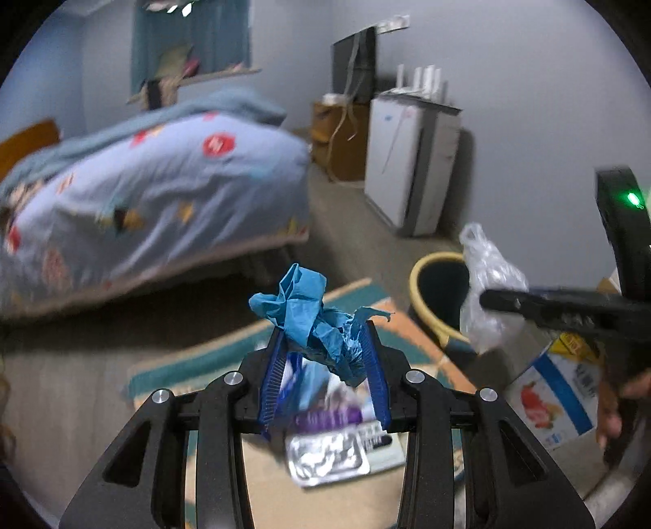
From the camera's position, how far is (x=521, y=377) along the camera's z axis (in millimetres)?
452

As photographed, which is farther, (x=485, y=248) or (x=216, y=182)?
(x=216, y=182)

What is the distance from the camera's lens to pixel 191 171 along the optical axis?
1.504 feet

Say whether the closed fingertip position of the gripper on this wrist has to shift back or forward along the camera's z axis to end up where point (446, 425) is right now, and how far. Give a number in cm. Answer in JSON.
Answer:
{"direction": "back", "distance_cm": 8.0}

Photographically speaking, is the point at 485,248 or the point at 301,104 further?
the point at 301,104

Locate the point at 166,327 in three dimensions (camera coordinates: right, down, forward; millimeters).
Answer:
(-511, 187, 666)

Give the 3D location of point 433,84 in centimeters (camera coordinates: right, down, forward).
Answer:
(48.4, -83.1, 81.9)

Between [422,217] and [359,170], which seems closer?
[422,217]

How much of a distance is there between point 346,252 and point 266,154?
570mm

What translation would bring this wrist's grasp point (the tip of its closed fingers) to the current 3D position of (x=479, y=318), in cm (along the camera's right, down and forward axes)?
(12.0, 0.4, 3.7)

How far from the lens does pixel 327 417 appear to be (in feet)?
0.952

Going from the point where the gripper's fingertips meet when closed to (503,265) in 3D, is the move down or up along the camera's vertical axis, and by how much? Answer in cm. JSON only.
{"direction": "up", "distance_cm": 3.8}

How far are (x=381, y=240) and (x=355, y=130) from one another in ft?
2.353

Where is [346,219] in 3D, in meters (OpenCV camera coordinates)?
(0.098, -0.238, 1.174)

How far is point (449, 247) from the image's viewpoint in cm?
103.6

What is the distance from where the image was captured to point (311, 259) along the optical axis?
943 millimetres

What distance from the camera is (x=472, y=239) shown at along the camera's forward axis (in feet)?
0.746

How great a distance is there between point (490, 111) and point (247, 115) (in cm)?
86.0

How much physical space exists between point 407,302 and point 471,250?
2.017 ft

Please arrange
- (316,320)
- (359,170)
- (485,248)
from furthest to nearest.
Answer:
1. (359,170)
2. (485,248)
3. (316,320)

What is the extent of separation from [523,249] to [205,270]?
103.1 centimetres

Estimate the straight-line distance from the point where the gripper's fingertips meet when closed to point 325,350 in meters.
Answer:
0.017

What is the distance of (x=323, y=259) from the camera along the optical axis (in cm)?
94.0

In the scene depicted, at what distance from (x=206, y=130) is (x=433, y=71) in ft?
3.241

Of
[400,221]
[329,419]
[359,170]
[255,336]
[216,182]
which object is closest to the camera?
[329,419]

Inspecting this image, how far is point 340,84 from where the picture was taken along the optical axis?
1.440 m

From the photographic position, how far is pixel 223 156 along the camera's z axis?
0.465 meters
